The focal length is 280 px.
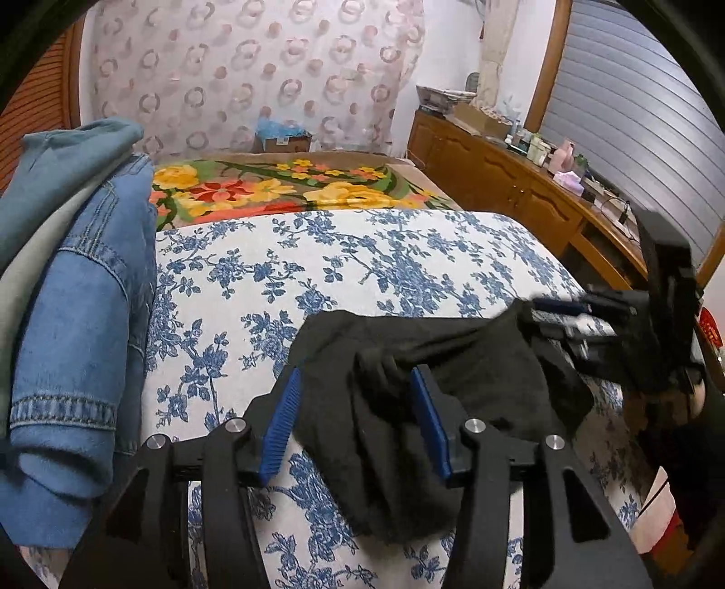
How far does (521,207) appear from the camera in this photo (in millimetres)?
1199

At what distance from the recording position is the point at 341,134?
169.3cm

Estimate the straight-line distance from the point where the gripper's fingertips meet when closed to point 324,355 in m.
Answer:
0.042

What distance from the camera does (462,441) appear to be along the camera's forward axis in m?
0.071

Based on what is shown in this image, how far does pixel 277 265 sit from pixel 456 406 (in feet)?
0.633

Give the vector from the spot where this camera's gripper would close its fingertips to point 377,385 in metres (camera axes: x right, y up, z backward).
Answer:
(0.012, -0.008, -0.017)

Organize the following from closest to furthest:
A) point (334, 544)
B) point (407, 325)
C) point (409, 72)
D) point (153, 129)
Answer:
point (334, 544)
point (407, 325)
point (153, 129)
point (409, 72)

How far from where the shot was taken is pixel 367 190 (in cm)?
97.2

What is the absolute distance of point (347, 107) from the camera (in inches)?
61.48

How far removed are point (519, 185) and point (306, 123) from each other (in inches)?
54.09

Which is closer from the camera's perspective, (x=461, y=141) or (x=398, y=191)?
(x=398, y=191)

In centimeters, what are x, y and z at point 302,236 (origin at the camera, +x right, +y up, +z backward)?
(-5.3, 6.8, -26.9)

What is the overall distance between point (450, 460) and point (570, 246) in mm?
1404

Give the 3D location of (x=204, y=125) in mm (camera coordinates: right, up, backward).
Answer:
(-963, 1143, -1315)

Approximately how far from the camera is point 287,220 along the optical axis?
283 millimetres

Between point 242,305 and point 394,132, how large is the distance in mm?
2121

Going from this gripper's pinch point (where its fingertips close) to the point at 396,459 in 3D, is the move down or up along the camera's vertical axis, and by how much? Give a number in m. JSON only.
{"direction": "down", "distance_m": 0.047}

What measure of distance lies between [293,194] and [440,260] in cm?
72.3

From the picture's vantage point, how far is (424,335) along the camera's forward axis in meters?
0.187

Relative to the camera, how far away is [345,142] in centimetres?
174.3

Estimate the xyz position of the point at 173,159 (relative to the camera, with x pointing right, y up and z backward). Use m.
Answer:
(-1.208, 0.969, -1.384)

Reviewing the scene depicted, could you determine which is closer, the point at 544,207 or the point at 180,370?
the point at 180,370

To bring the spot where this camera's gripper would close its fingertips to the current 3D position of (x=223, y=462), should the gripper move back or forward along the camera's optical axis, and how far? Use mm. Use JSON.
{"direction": "back", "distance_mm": 72}

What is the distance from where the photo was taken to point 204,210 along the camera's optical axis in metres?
0.713

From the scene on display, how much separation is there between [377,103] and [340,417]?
6.751ft

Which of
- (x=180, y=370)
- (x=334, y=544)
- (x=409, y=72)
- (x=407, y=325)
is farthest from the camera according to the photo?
(x=409, y=72)

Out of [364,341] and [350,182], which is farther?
[350,182]
